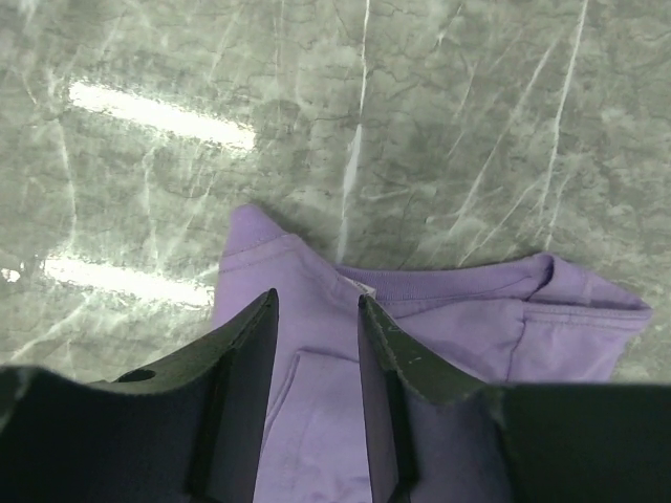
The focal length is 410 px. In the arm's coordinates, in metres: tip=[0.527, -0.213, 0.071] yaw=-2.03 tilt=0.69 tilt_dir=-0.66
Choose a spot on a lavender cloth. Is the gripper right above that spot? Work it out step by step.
Lavender cloth: pixel (535, 319)
Where the gripper would land: (307, 273)
Error right in the picture ≈ 0.115 m
Error up in the picture ≈ -0.027 m
Picture right, in the arm's axes = (cos(yaw), sin(yaw)) = (cos(-2.03), sin(-2.03)) = (-0.443, -0.896)
Picture up, in the arm's axes = (-sin(yaw), cos(yaw)) = (0.896, -0.443)
Move = error right * picture right + error up * picture up = 0.115 * (-0.443, -0.896) + (-0.027) * (0.896, -0.443) = (-0.075, -0.091) m
Goal = tip + move = (0.527, -0.213) + (-0.075, -0.091) = (0.452, -0.304) m
Length of the move = sqrt((-0.075)^2 + (-0.091)^2) = 0.118 m
Lined up (within 0.02 m)? 0.118 >= 0.02, so no
